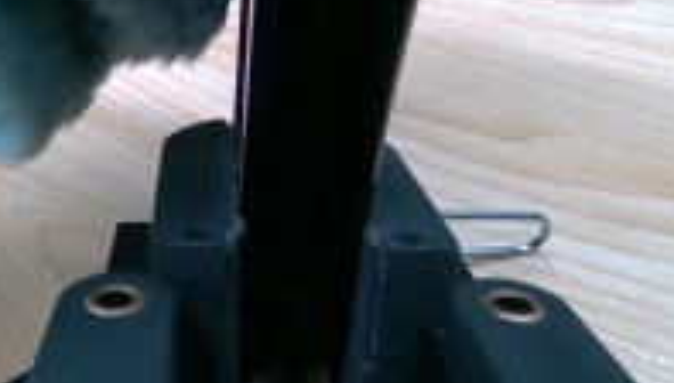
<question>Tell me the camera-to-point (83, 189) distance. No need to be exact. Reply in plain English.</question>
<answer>10 inches, roughly.</answer>
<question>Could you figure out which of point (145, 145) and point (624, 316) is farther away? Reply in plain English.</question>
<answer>That's point (145, 145).</answer>
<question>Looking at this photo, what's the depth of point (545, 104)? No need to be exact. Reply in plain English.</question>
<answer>Roughly 10 inches from the viewpoint.</answer>
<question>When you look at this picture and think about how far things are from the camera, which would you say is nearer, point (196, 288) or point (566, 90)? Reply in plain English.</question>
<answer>Point (196, 288), it seems.</answer>
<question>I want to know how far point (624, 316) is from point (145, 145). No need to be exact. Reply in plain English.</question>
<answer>6 inches</answer>
